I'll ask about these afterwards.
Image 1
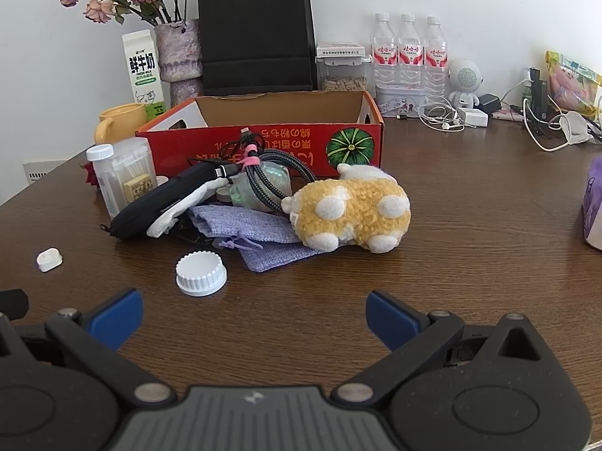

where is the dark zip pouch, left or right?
left
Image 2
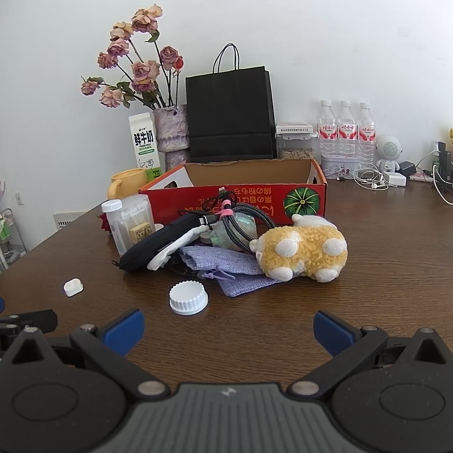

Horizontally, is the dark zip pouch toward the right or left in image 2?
left
